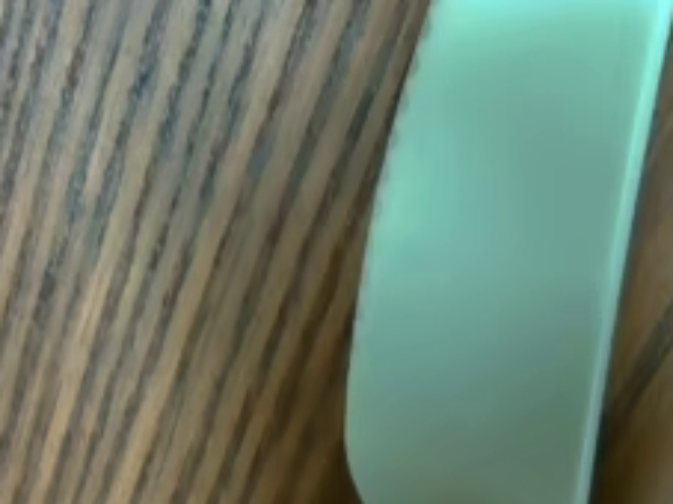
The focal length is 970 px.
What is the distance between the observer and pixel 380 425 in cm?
8.6

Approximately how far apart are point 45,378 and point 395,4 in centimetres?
4.9

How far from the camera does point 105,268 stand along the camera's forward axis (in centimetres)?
9.2

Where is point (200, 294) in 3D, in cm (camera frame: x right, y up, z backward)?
(-1.2, -0.4, -9.0)

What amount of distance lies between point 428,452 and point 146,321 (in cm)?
2.9

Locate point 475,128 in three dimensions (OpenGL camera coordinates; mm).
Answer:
(11, 10, -78)

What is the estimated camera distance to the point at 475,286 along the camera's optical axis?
8.1 cm

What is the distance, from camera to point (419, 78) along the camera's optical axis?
79 mm

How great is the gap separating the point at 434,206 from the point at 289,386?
0.02m

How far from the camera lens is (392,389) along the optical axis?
85 mm

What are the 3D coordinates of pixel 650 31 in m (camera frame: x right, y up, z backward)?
(0.024, 0.017, -0.073)

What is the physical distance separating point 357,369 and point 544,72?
1.19 inches

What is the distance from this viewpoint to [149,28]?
8.5cm

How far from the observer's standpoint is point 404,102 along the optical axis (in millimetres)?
80

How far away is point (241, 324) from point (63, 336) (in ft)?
0.06

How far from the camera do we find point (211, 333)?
3.58 inches

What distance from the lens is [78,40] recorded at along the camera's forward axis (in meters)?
0.09

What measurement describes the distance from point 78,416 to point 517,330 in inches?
1.75
